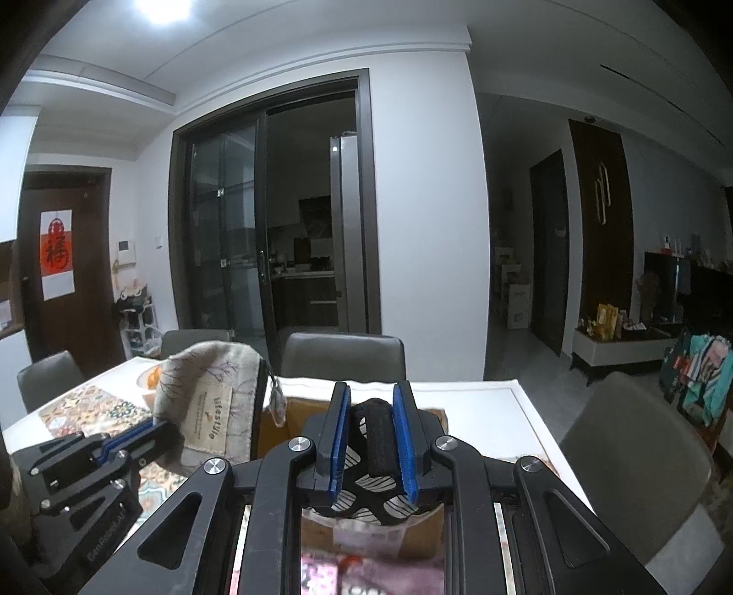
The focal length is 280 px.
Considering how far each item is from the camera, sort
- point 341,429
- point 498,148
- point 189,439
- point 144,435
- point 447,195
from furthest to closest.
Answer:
1. point 498,148
2. point 447,195
3. point 189,439
4. point 144,435
5. point 341,429

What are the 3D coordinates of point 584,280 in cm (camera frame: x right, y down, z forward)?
(184.0, -29.8, 190.5)

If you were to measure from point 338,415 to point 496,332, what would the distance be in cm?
350.1

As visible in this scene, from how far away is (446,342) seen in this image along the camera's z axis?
1498 mm

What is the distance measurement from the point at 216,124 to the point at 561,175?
3023mm

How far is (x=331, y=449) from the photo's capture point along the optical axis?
0.075 m

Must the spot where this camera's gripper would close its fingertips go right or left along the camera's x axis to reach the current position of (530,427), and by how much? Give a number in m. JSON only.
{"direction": "right", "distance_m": 0.319}

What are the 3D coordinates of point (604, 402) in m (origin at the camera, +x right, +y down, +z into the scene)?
(0.447, 0.166, 0.381)

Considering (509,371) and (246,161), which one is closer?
(246,161)

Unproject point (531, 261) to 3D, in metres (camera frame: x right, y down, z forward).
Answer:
(2.061, -0.697, 3.165)

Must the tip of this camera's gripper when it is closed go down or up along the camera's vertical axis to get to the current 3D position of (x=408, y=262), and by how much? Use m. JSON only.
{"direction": "up", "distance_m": 0.307}

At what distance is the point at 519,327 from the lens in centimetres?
326.2

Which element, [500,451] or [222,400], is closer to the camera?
[222,400]

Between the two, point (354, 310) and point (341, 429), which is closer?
point (341, 429)

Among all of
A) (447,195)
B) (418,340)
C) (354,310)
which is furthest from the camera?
(354,310)

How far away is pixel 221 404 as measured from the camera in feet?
0.517

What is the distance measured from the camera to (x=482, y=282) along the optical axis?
4.569 ft

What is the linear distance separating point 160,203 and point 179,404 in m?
2.275

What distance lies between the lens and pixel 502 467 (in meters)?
0.069

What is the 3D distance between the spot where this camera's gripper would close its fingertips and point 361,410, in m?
0.019

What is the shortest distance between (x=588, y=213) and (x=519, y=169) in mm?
1563

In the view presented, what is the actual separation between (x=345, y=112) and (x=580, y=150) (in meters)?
2.080

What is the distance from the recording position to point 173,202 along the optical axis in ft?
5.221

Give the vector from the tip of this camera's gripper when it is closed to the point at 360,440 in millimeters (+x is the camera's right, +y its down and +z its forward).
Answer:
(-5, 12, -26)

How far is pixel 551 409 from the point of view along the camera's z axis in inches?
62.23

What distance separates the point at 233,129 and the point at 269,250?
0.974 m

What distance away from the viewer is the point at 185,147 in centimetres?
154.8
